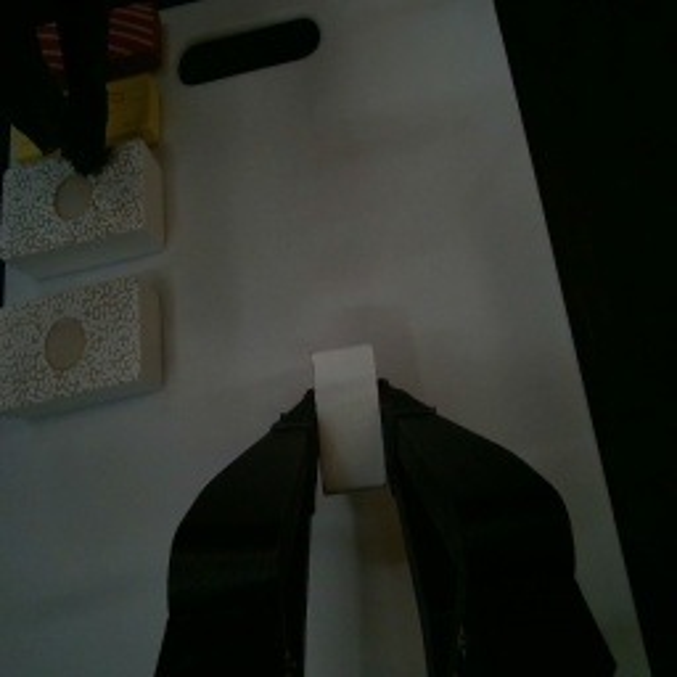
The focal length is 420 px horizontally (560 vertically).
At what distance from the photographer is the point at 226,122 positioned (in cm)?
20.2

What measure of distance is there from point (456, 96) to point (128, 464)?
193mm

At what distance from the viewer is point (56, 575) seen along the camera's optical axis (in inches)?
6.61

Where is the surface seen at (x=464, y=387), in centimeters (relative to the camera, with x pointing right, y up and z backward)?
(5.0, -1.4, -16.9)

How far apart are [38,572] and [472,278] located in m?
0.203

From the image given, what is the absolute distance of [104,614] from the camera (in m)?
0.164

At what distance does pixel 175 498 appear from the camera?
0.170m

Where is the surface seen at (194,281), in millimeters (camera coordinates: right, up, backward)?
(-66, 20, -187)

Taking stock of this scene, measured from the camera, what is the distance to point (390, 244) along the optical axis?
0.601 ft

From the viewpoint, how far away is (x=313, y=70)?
20.4cm

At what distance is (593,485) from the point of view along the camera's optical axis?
6.22 inches

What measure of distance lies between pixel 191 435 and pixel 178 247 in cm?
6.6

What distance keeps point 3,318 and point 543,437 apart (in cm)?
22.8

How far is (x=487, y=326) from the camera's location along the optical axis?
17.3cm

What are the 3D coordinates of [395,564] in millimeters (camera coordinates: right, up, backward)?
(21, -63, -156)

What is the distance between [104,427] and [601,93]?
0.832 ft

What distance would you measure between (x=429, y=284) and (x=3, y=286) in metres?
0.201

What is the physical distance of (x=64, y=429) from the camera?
179 mm
